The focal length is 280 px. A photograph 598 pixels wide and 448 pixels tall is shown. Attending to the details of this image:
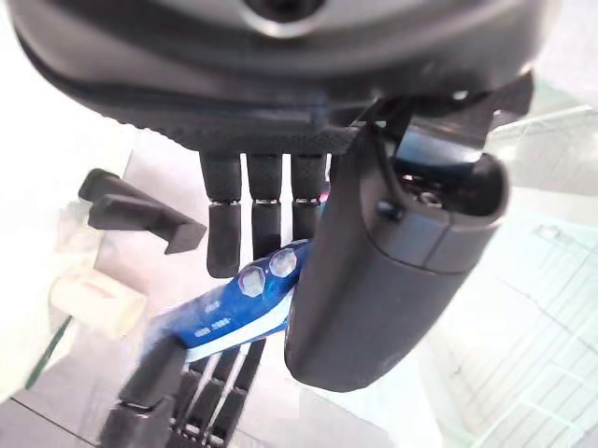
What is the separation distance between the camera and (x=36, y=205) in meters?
0.390

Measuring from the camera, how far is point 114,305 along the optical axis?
1.456 ft

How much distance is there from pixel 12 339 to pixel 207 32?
599mm

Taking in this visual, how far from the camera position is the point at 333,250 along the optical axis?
5.7cm

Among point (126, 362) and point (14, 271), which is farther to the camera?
point (126, 362)

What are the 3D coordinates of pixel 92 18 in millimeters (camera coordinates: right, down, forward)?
(-29, -31, 40)

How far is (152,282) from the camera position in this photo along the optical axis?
0.527 meters

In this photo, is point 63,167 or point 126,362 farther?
point 126,362

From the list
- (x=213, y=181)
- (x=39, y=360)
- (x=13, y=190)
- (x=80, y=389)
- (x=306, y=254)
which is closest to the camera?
(x=306, y=254)

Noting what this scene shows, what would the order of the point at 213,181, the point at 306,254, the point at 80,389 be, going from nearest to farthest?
the point at 306,254
the point at 213,181
the point at 80,389

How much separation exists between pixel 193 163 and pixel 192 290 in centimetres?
22.7

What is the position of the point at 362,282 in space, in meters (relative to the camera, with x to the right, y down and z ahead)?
(0.012, 0.009, 0.053)

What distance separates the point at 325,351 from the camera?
6.5cm

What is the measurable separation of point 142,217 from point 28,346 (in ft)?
1.107

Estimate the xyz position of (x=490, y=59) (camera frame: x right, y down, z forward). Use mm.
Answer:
(29, -26, 42)

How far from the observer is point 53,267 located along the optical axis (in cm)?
44.2

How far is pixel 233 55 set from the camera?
0.043m

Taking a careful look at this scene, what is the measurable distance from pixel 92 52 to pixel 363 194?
4.8cm

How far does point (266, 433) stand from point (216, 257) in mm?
603

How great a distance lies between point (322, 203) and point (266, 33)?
0.345 ft

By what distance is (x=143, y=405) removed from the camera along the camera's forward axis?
0.314 feet

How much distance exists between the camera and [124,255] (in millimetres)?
522

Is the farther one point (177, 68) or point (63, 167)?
point (63, 167)
